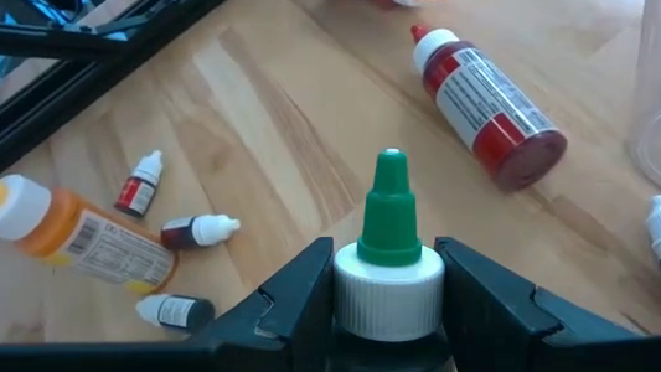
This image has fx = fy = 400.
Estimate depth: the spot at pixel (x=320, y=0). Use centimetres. 33.1
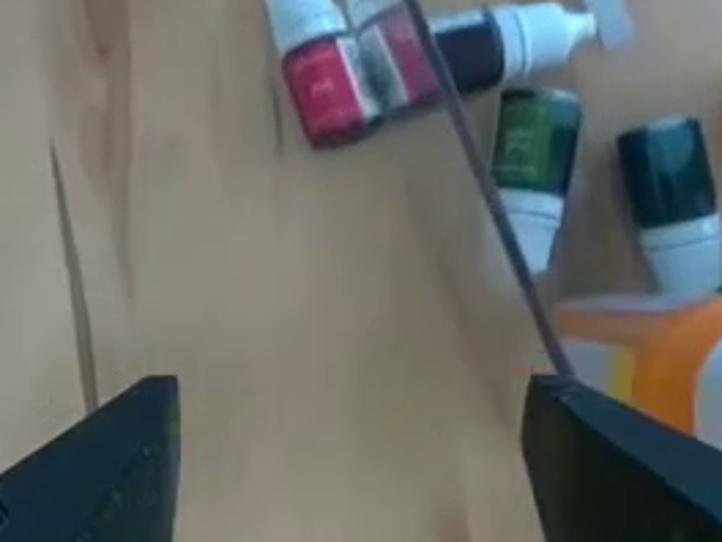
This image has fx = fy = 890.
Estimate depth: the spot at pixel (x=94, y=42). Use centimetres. 21.5
